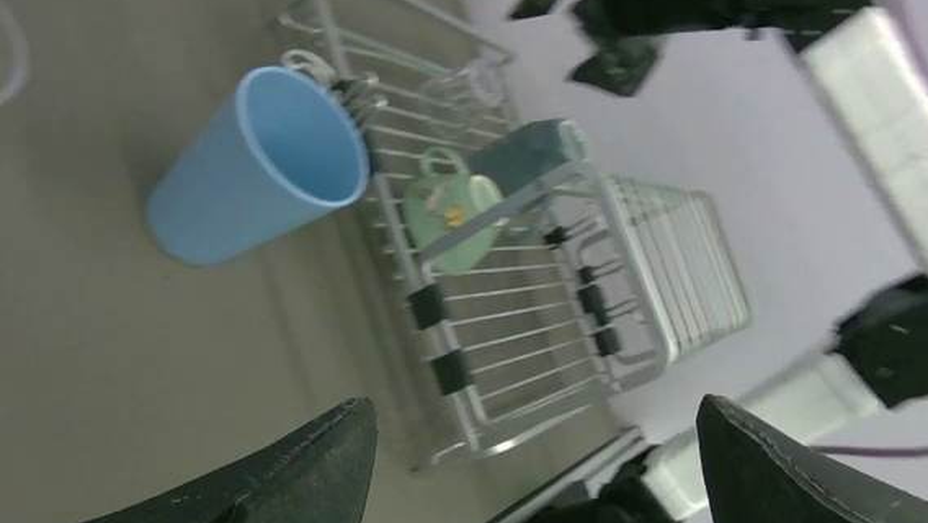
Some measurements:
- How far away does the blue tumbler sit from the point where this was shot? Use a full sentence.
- The distance from the camera to the blue tumbler is 34.8cm.
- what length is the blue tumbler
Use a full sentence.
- The real-world length of the blue tumbler comes to approximately 14.2cm.
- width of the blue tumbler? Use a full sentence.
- Edge to edge, the blue tumbler spans 7.7cm.
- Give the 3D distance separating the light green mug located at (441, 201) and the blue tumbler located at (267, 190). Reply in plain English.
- Straight-line distance, the light green mug located at (441, 201) to the blue tumbler located at (267, 190): 21.7cm.
